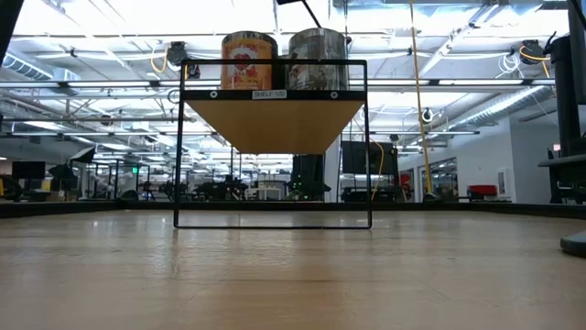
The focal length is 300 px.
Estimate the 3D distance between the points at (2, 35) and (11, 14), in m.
0.034
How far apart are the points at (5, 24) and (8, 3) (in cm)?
2.8
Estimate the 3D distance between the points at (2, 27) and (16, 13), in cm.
3.3
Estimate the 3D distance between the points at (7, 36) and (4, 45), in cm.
1.4
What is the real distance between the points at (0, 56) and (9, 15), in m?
0.058
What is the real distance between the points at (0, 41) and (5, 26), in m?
0.023
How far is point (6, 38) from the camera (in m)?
0.415
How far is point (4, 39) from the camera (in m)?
0.412
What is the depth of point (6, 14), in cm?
40.7
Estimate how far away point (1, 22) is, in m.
0.401
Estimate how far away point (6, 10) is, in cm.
40.6
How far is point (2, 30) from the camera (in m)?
0.406
